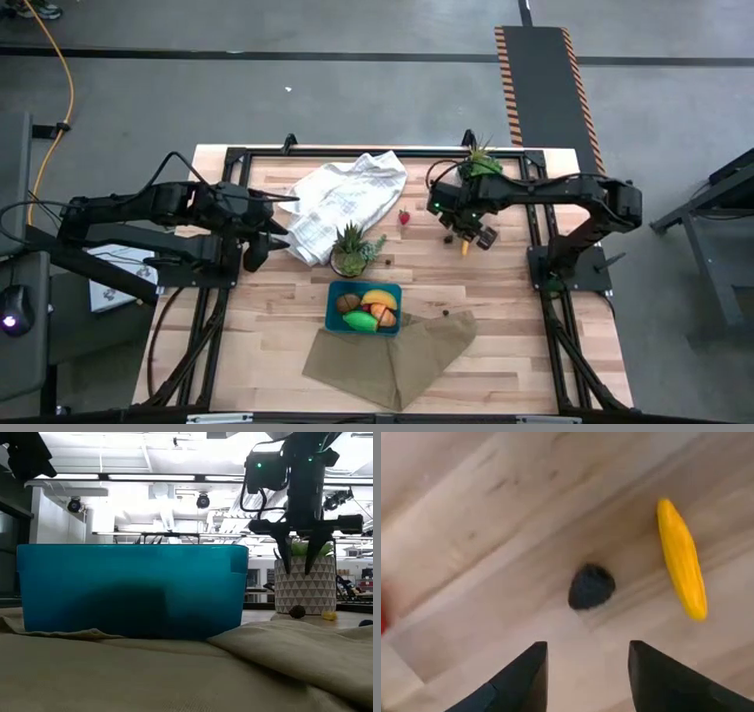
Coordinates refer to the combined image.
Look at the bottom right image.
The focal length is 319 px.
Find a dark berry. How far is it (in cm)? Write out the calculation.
Pixel: (591, 587)
Edge pixels: (579, 610), (603, 568)
Apparent span = √((603 − 579)² + (610 − 568)²) = 48 px
Actual span ≈ 2.6 cm
Depth = focal length × actual span ÷ apparent span = 319 × 2.6 ÷ 48 = 17.3 cm
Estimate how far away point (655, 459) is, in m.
0.156
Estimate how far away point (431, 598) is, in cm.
19.8
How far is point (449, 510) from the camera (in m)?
0.177
